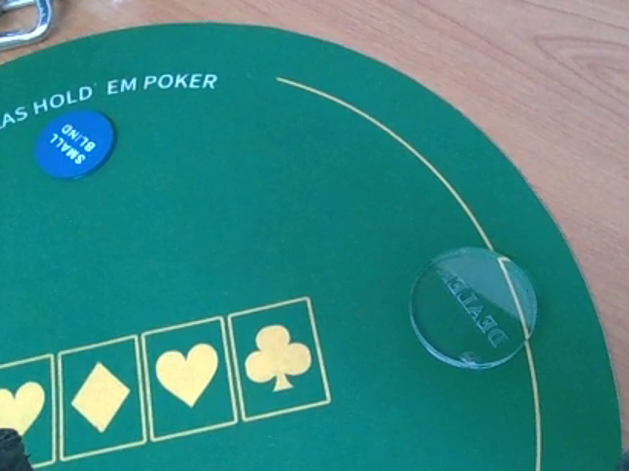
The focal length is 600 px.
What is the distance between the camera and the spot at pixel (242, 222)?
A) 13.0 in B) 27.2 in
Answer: A)
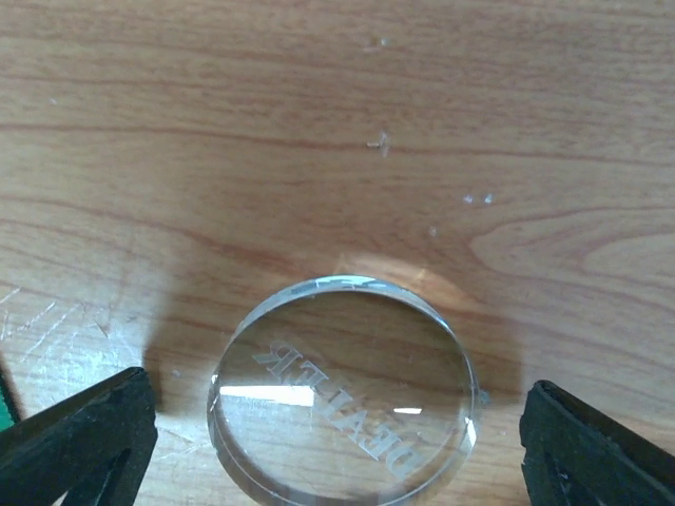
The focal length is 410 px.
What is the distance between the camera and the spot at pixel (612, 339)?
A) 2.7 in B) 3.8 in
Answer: B)
